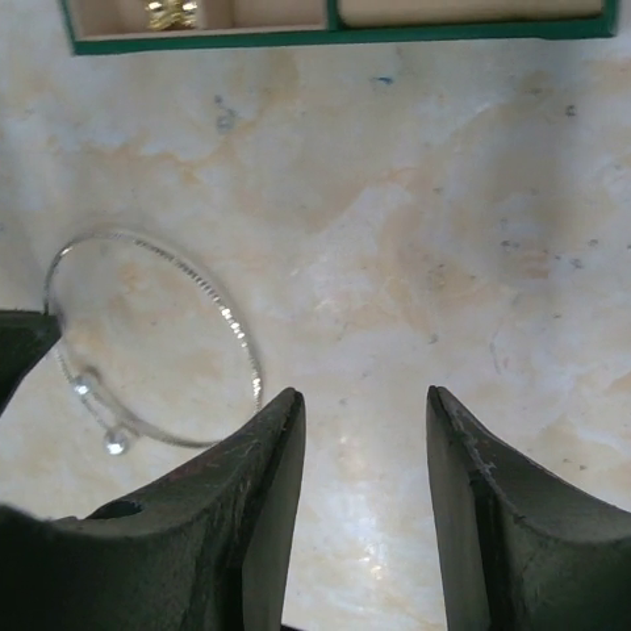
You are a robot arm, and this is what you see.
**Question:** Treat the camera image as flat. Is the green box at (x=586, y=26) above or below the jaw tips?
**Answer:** Above

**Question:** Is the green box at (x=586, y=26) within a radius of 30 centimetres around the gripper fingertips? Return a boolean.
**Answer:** True

